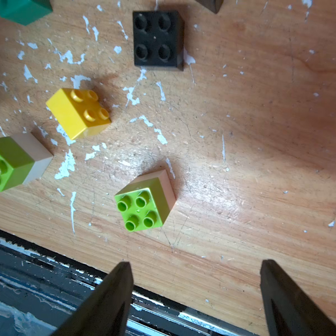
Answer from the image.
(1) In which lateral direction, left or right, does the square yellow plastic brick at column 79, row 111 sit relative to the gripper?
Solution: left
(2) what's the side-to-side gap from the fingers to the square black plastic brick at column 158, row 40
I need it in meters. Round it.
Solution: left 0.03m
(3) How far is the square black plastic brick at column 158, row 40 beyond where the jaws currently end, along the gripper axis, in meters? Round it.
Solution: 0.09m
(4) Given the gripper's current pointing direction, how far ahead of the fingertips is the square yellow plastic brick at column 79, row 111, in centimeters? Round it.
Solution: 8cm
